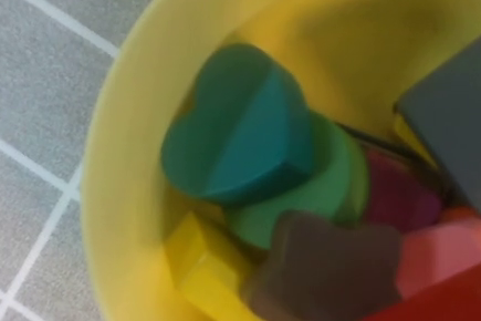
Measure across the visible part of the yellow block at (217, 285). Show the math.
Actual span ≈ 1.6 cm
Edges: (197, 307), (245, 257)
Span in the image = √((245 − 197)² + (307 − 257)²) = 69 px
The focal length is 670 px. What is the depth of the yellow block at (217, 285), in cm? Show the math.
Depth = focal length × actual span / span in the image = 670 × 1.6 / 69 = 15.5 cm
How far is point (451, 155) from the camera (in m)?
0.139
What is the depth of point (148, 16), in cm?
12.6
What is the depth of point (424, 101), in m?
0.139
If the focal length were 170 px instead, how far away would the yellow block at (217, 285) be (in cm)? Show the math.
Depth = focal length × actual span / span in the image = 170 × 1.6 / 69 = 3.9 cm
